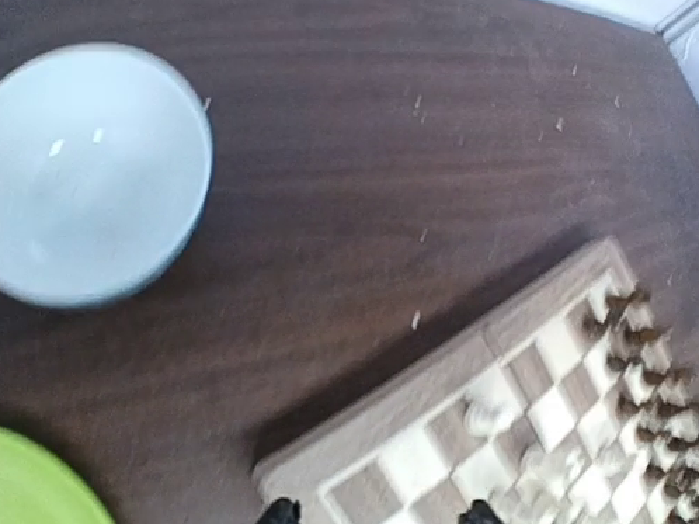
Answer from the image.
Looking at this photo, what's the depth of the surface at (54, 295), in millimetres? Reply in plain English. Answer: The z-distance from the camera to the surface at (54, 295) is 156 millimetres.
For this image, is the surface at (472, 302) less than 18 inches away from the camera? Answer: Yes.
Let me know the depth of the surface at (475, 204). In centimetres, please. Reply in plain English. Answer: The camera is separated from the surface at (475, 204) by 30.8 centimetres.
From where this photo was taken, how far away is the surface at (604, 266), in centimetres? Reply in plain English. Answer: The surface at (604, 266) is at a depth of 29.8 centimetres.
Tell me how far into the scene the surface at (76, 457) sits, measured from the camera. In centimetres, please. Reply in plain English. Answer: The surface at (76, 457) has a depth from the camera of 19.2 centimetres.
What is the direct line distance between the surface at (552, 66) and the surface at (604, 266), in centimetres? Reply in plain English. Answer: Between the surface at (552, 66) and the surface at (604, 266), the distance is 20.7 centimetres.
